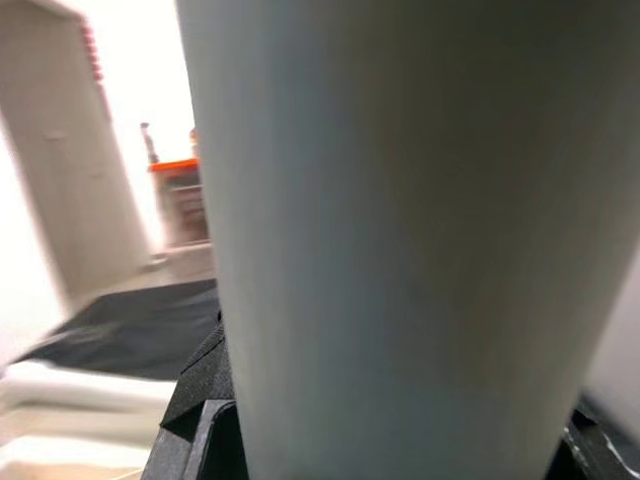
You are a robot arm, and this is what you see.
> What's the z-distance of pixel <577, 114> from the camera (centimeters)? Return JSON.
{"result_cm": 4.2}
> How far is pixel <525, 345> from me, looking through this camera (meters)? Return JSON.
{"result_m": 0.052}
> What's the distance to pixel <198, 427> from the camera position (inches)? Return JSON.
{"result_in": 2.6}
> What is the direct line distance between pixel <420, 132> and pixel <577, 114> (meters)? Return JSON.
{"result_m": 0.016}
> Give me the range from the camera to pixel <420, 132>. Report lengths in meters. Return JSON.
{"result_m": 0.042}
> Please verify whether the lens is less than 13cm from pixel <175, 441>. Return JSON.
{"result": true}
